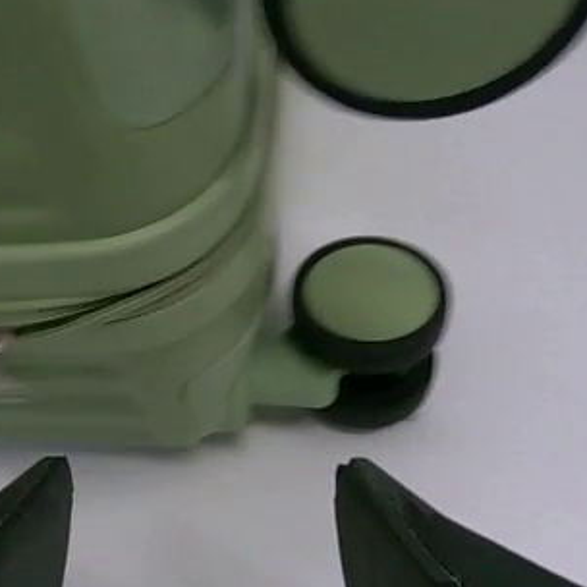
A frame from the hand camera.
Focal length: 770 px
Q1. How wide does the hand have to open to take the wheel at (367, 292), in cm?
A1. 5.0

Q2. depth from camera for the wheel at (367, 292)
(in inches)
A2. 10.0

